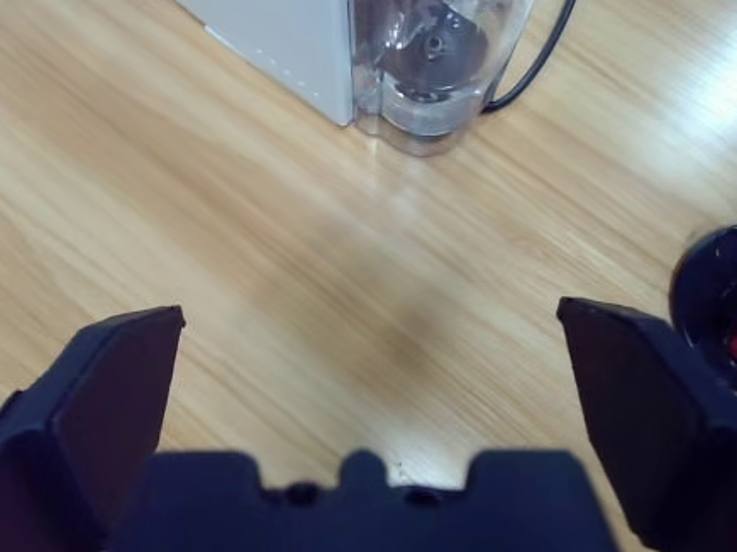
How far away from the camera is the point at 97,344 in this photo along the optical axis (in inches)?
3.42

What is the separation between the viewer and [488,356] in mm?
312

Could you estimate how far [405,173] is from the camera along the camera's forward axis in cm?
34.5

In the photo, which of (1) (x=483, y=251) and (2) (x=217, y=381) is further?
(1) (x=483, y=251)

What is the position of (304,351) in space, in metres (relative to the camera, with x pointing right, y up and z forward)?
(-0.040, -0.047, 0.312)

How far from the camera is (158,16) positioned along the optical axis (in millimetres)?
377

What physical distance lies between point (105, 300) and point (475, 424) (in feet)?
0.806

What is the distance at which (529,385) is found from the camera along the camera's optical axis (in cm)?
30.7

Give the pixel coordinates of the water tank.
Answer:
(459, 14)

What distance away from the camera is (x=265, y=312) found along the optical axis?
318 mm

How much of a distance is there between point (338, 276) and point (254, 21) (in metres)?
0.158

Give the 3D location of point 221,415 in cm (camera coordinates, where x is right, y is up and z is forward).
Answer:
(-9.1, -8.6, 30.0)

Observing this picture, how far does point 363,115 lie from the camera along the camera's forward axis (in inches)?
13.30

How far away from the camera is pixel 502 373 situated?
309 mm

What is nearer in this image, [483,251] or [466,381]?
[466,381]

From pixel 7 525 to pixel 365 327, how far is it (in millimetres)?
257

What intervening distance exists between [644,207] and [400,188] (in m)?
0.160

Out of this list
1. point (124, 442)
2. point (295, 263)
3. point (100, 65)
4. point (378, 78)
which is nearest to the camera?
point (124, 442)
